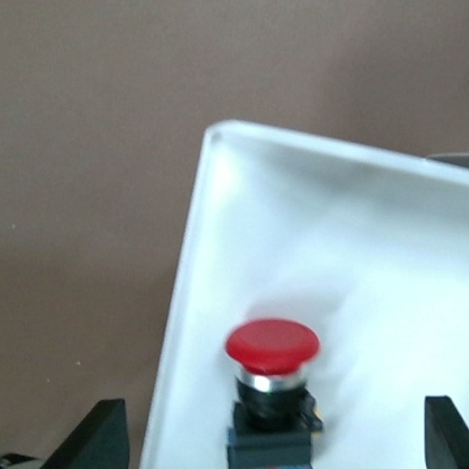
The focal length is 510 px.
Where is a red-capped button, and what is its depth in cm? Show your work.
Location: (269, 345)
Opposite edges: (226, 347), (319, 347)
Size in pixels = 319 - 226 = 93 px
Real size ≈ 3.8 cm
Distance from the camera = focal length · real size / size in pixels = 510 · 3.8 / 93 = 20.8 cm
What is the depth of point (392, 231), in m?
0.22
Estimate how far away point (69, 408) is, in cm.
37.7
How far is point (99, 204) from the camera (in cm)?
35.9
